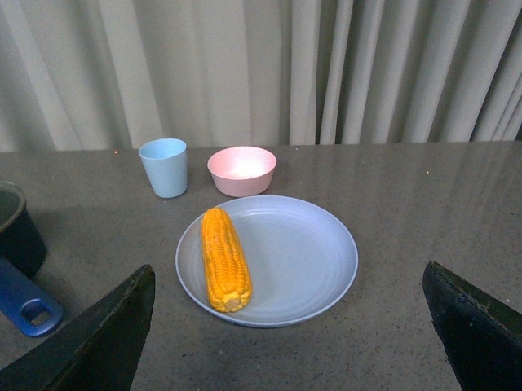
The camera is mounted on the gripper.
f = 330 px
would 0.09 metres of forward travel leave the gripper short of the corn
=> yes
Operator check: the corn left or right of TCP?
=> left
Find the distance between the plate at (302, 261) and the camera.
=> 0.411 metres
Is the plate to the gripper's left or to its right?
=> right
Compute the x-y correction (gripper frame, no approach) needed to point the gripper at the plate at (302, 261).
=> right by 0.043 metres, down by 0.204 metres
